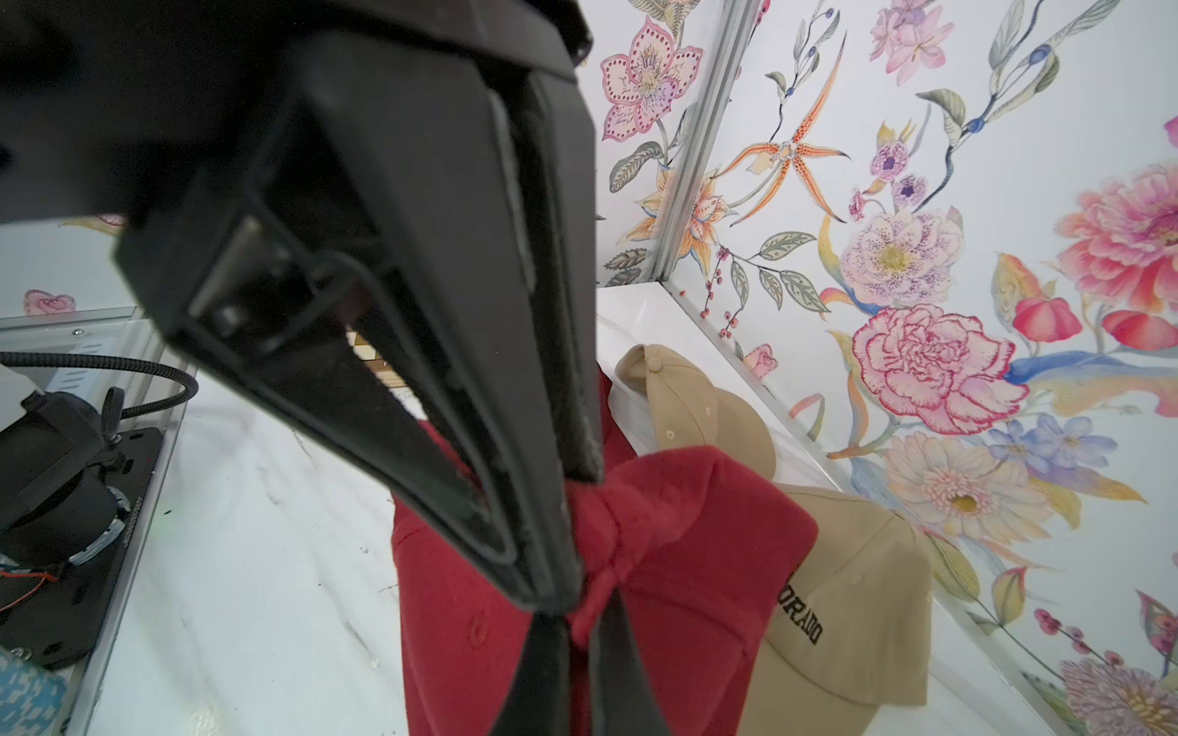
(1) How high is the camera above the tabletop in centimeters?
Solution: 39.8 centimeters
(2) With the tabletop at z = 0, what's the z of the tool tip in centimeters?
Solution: 30.0 centimeters
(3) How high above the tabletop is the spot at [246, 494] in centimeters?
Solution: 0.0 centimeters
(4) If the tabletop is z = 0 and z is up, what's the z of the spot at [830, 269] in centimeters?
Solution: 18.5 centimeters
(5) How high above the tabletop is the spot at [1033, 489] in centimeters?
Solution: 12.5 centimeters
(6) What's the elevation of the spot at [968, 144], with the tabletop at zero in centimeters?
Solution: 34.6 centimeters
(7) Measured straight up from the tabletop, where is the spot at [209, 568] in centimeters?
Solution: 0.0 centimeters
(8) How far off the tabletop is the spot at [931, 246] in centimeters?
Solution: 25.9 centimeters
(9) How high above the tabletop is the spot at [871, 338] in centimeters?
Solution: 14.8 centimeters
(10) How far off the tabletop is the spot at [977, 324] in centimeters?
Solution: 21.9 centimeters
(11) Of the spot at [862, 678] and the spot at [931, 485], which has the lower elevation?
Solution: the spot at [862, 678]
